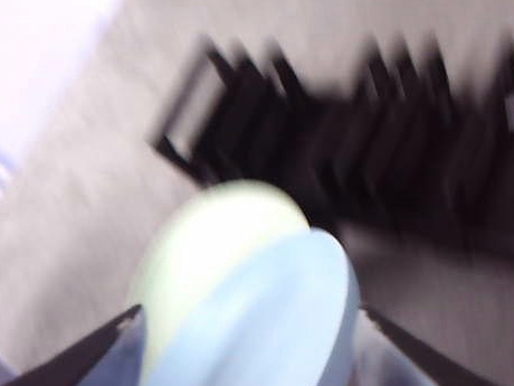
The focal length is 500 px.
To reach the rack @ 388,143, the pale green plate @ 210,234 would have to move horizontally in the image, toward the right.
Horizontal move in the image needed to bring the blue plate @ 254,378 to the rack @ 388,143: right.
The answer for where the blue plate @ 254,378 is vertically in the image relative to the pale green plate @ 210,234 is down.
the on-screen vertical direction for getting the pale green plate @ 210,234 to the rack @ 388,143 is up
